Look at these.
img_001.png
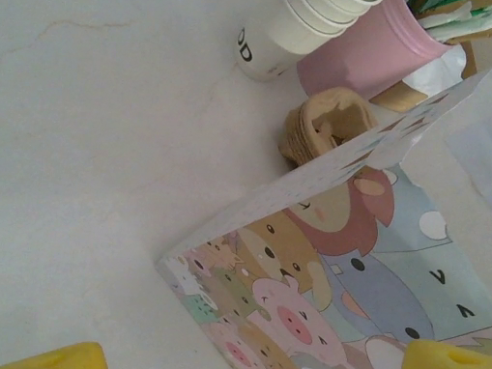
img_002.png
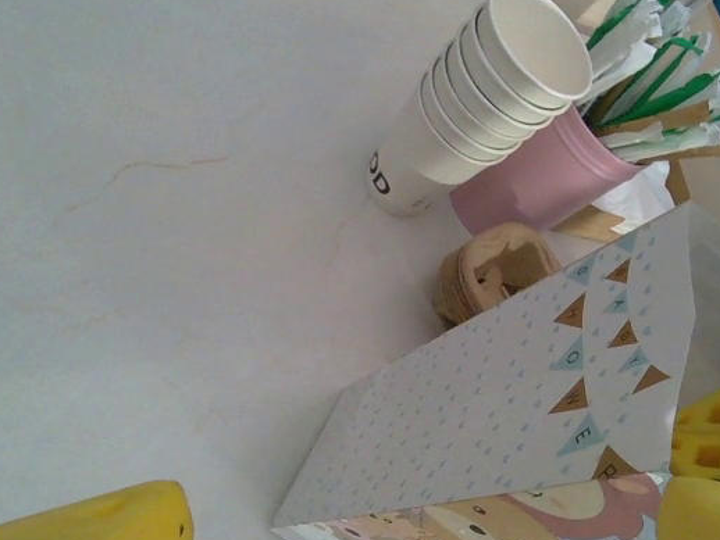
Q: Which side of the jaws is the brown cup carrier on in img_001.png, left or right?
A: right
